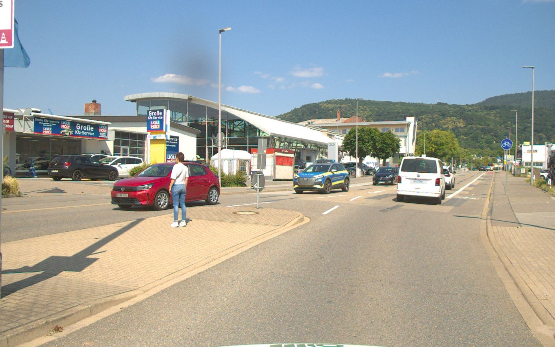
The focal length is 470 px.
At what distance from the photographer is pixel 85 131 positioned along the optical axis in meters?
33.0

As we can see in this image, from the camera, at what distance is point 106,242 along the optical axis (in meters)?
8.79

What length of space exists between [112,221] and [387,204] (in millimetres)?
11229

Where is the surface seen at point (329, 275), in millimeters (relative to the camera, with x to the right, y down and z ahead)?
(677, 1438, 6724)

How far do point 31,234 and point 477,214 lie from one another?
1367 cm

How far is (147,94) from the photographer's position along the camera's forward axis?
61.9 m

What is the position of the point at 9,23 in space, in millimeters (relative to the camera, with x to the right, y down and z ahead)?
(-2759, -1415, 4722)

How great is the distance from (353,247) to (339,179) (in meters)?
17.0

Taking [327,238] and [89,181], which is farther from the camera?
[89,181]

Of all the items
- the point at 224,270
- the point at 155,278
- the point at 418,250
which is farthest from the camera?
the point at 418,250

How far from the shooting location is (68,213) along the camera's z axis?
43.2ft

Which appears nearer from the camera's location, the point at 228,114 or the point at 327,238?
the point at 327,238

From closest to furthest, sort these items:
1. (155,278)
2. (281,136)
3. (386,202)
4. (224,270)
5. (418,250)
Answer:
(155,278) < (224,270) < (418,250) < (386,202) < (281,136)

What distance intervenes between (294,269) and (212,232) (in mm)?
3552

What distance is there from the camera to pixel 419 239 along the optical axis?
33.2 feet

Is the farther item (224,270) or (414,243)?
(414,243)

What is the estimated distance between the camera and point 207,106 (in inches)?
2320

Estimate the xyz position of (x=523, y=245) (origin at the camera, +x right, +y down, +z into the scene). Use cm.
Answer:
(486, 144, 942)

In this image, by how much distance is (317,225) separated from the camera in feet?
37.9

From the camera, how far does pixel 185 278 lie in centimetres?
654

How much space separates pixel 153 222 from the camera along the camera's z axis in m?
11.5

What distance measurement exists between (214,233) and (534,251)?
632 cm

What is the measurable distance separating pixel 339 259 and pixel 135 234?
14.5 ft
